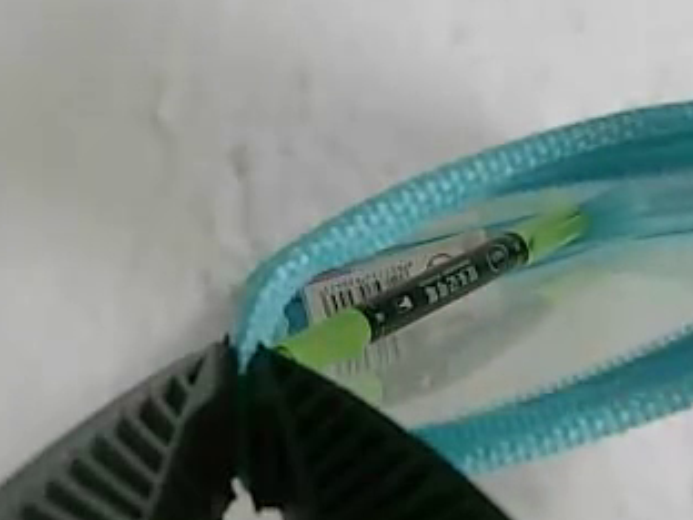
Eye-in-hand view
Can you tell if the surface at (69, 341) is more than 70 cm away from the camera? Answer yes or no. -> No.
How far does the camera sit from the surface at (223, 130)? -> 33.1 cm.
Could you work out the distance between the surface at (374, 136) and the surface at (123, 503)? -> 23.6 cm.
Range to the surface at (374, 136)? -> 33.2 cm.
Estimate the distance between the camera and the surface at (312, 492). -> 11.0 cm.
Give the 3D distance separating the surface at (223, 130) and the surface at (69, 341). -> 8.4 cm.
